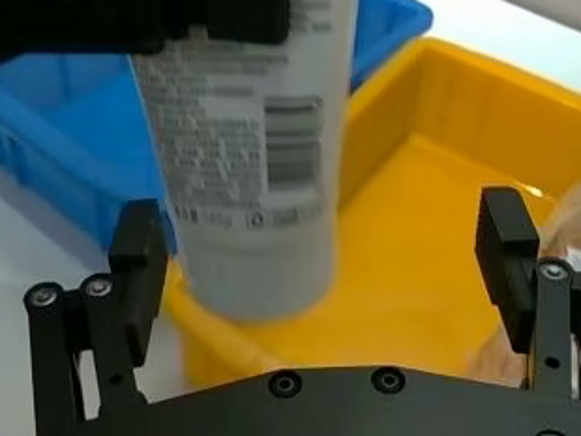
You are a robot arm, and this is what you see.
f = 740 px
[request] How far is point (396,148) from where the picture was taken?
[reply] 43.5 centimeters.
[request] Give me the depth of point (499,171).
[reply] 43.0 centimeters.
[request] Measure the straight-line distance from point (171,354) to point (72,247).
[reply] 8.7 centimeters.
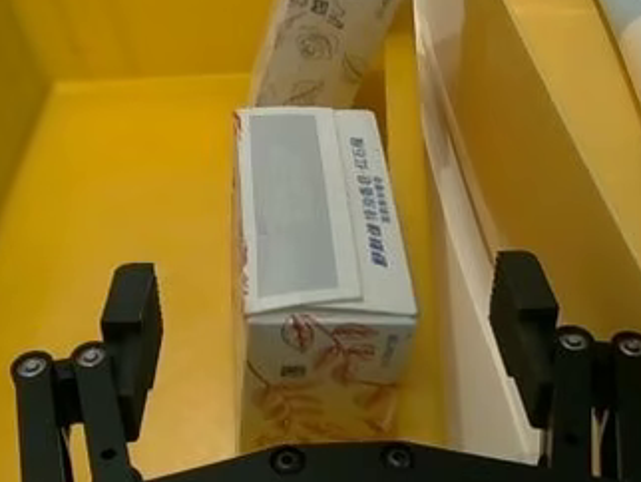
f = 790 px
[request] How far is point (289,297) from where the picture was taken?
[reply] 14.6 centimeters.
[request] Give me the depth of point (36,176).
[reply] 31.0 centimeters.
[request] Measure the straight-line distance from point (606,30) to point (289,297).
[reply] 25.2 centimeters.
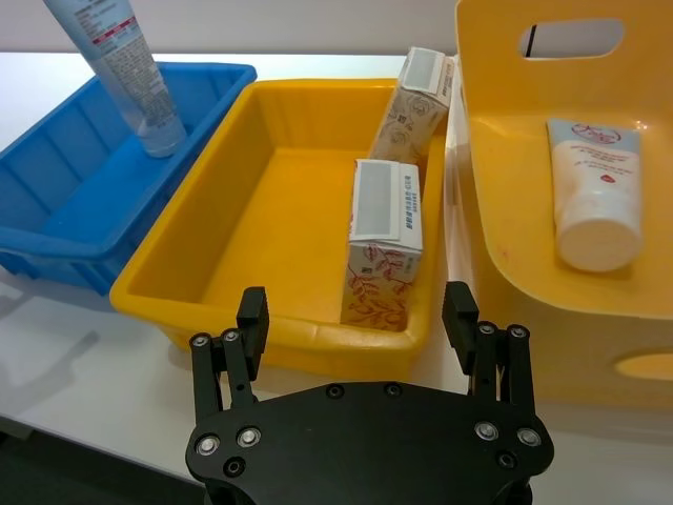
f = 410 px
[request] How far is point (159,459) from where the picture was taken?
[reply] 23.9 centimeters.
[request] Give me the depth of point (469,31).
[reply] 30.9 centimeters.
[request] Measure the straight-line distance from point (629,300) to point (544,188).
[reply] 10.6 centimeters.
